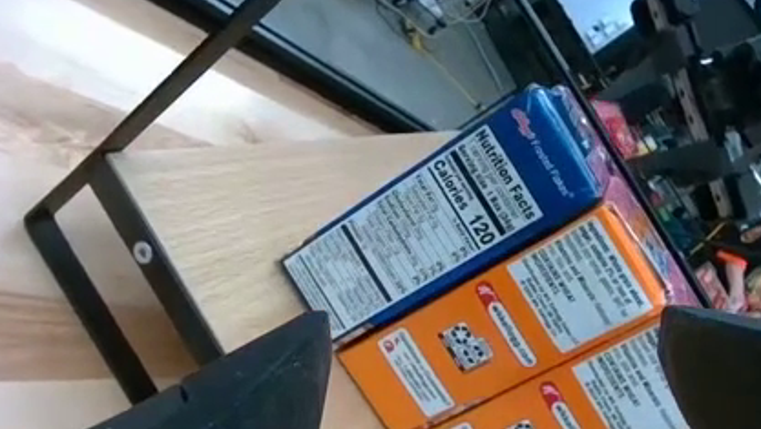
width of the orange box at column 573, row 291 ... 0.04 meters
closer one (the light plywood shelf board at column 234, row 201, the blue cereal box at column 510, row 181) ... the blue cereal box
